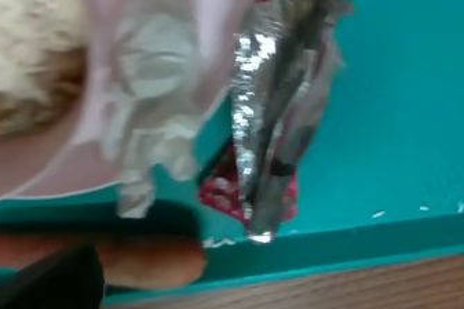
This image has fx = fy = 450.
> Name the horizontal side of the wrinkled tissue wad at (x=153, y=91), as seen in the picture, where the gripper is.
Right
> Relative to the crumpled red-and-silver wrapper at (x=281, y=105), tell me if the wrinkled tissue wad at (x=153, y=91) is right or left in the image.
Left
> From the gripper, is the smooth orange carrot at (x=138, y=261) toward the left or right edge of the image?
Left
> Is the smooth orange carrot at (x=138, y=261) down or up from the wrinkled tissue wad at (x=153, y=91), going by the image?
Down
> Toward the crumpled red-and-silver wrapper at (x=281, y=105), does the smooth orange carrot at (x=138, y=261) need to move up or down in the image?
Up
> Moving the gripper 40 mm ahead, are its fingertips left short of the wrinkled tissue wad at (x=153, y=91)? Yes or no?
Yes
